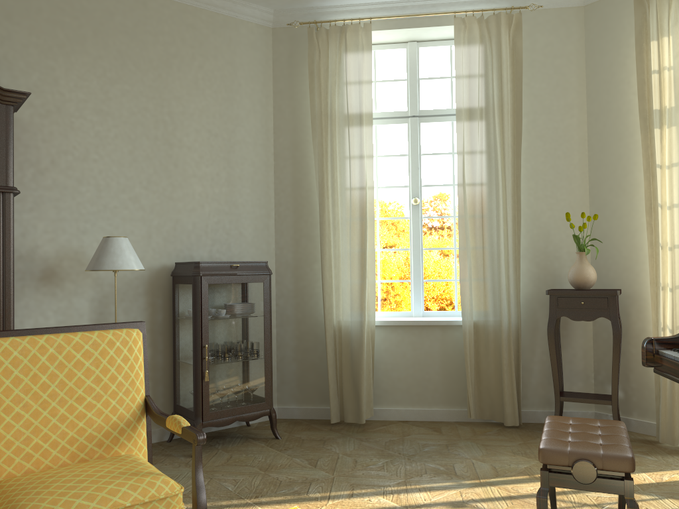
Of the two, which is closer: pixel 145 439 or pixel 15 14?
pixel 145 439

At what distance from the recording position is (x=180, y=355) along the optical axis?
4.43 metres

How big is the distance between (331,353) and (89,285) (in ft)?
6.45

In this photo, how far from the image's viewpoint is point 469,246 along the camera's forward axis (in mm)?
4863

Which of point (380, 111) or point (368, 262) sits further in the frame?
point (380, 111)

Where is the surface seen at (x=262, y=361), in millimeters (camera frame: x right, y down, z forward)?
(-592, 821, 4509)

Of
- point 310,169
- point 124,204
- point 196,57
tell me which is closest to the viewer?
point 124,204

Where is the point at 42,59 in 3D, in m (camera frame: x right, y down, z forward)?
(-2.08, -1.37, 4.13)

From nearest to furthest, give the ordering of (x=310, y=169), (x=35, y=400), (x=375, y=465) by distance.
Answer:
(x=35, y=400) < (x=375, y=465) < (x=310, y=169)

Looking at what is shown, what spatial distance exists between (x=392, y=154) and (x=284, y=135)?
100 cm

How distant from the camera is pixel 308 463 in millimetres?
3970

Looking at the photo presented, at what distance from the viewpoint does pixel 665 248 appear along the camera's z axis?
4260mm

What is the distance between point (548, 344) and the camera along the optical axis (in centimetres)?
455

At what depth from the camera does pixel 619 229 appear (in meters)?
4.70

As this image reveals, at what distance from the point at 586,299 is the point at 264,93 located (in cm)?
319

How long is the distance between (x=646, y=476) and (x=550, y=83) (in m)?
3.12

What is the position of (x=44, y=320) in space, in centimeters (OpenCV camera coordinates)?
(-205, 46, 409)

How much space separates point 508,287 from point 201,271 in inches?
95.9

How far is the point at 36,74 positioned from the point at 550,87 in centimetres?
399

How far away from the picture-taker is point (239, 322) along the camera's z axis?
439 cm

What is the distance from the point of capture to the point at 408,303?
5393 millimetres

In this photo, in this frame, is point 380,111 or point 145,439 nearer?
point 145,439

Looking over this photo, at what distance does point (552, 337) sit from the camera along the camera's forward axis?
453cm
